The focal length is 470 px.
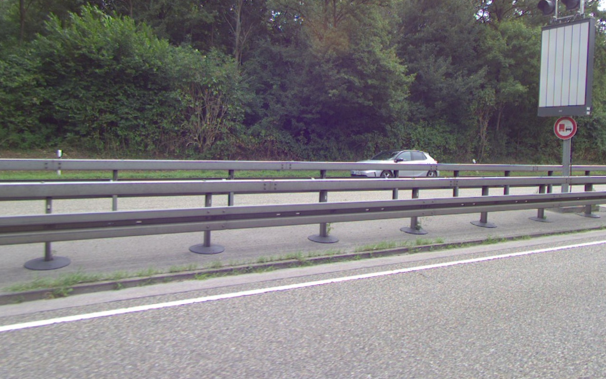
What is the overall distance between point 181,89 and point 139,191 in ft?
58.7

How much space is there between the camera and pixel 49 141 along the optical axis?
21.5 m

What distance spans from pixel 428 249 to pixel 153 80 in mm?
18937

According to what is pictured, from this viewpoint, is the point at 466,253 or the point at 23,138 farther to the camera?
the point at 23,138

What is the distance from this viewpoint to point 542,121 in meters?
40.2

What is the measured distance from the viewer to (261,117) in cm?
2588

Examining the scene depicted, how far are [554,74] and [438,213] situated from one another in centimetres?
546

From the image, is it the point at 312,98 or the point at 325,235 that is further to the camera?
the point at 312,98

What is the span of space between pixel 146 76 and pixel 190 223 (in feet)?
59.5

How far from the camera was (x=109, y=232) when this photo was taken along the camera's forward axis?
5735mm

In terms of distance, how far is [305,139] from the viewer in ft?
94.9

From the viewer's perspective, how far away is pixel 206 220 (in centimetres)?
633

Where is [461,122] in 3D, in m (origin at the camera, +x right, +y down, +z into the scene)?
(11.92, -4.85, 35.09)

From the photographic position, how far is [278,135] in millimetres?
26516

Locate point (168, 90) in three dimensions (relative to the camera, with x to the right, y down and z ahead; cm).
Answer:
(-658, -465, 2265)

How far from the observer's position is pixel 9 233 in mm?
5192

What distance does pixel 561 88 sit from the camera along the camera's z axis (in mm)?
12216

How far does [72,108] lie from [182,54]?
18.6 ft

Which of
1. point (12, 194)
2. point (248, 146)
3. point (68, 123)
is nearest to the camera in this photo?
point (12, 194)

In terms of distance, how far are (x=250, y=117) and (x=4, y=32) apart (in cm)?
1314

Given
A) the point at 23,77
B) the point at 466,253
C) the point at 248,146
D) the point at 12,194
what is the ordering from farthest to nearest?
the point at 248,146, the point at 23,77, the point at 466,253, the point at 12,194

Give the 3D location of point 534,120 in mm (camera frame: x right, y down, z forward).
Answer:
(19455, -5610, 39311)
